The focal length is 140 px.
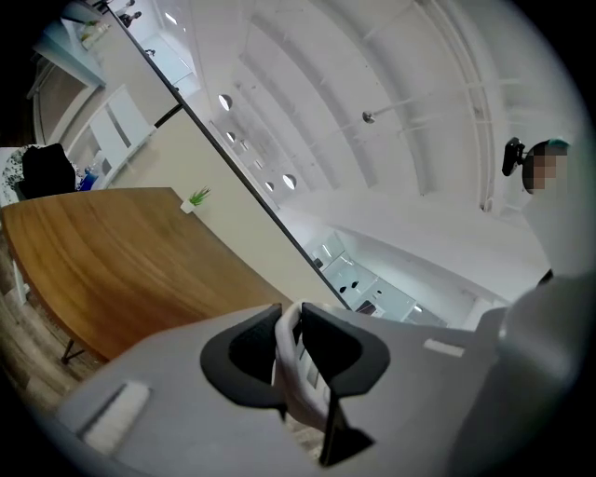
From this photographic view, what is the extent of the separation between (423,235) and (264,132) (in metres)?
5.548

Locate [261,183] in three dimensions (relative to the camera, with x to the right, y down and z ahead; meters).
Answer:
(-1.602, -2.414, 6.067)

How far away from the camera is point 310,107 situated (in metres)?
2.860

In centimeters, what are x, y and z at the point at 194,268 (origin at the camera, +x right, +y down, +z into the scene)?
(-26.3, 8.2, 31.1)

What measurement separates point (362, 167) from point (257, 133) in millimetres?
3994

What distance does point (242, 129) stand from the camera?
4597 millimetres

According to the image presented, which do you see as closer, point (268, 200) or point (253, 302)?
point (253, 302)

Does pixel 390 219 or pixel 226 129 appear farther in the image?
pixel 226 129

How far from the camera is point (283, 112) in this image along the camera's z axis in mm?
3345

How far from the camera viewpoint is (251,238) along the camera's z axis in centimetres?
66.9

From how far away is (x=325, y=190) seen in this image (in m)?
4.973

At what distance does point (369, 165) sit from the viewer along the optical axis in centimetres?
301.9

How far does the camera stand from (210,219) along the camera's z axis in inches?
22.38

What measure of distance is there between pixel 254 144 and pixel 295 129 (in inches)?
87.56

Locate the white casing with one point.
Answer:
(298, 368)

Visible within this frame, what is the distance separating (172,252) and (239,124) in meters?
6.350

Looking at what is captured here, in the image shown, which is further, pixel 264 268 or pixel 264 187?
pixel 264 187

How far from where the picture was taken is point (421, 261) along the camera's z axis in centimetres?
214.5
